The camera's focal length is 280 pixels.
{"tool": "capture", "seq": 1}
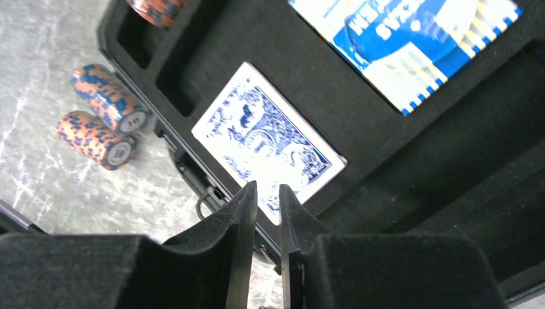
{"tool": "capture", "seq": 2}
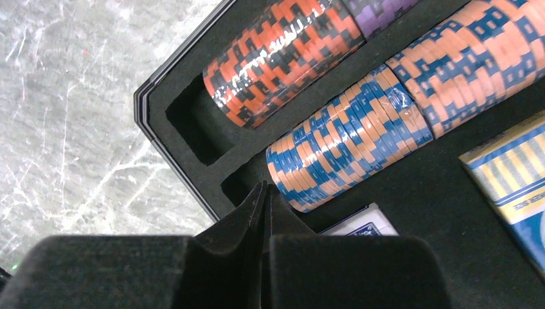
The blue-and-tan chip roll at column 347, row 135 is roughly 4 cm across.
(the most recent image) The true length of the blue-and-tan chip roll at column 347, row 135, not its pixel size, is 7 cm.
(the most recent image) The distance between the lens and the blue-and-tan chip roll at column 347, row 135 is 12 cm.
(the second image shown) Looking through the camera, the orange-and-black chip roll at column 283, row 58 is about 12 cm away.
